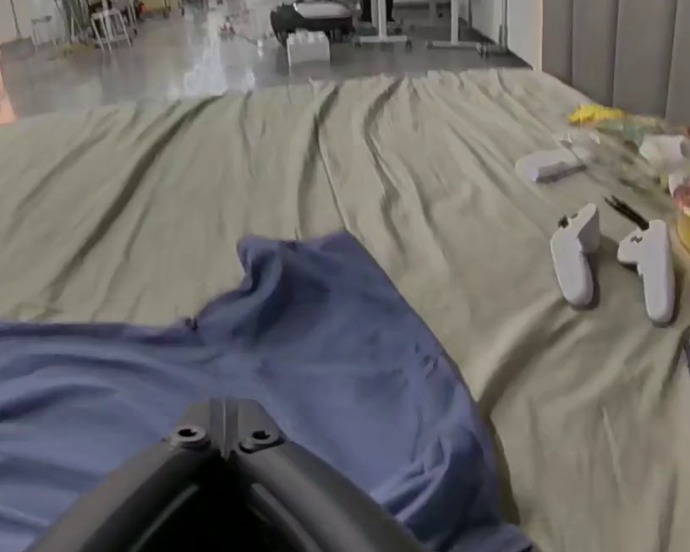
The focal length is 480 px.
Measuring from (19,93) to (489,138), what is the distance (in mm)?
4416

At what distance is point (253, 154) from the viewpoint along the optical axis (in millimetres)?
732

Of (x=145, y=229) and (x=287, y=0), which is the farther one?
(x=287, y=0)

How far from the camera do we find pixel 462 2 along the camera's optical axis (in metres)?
4.004

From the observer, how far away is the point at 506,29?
3.186m

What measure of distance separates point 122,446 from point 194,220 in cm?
32.8

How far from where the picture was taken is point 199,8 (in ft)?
19.474

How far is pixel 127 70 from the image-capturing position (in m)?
3.688

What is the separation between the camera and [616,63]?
31.58 inches

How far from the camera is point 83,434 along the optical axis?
12.58 inches

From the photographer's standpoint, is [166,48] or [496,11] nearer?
[496,11]

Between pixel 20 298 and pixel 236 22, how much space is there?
18.279 feet

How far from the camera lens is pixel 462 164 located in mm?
693

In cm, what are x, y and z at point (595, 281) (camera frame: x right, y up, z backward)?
(26.6, -1.4, -47.4)

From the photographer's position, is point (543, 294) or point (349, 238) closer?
point (543, 294)

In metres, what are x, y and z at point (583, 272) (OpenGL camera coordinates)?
(0.239, -0.004, -0.453)

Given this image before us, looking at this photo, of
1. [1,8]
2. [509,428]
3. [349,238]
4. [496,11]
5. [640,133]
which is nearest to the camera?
[509,428]

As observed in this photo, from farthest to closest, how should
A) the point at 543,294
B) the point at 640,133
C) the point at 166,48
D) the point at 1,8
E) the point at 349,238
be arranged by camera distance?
the point at 1,8
the point at 166,48
the point at 640,133
the point at 349,238
the point at 543,294

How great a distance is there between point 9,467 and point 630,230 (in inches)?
26.79

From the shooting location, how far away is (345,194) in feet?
2.052

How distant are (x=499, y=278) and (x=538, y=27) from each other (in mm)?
902

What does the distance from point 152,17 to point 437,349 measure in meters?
7.335

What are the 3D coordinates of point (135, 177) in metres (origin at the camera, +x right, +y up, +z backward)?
(-0.317, 0.147, -0.670)
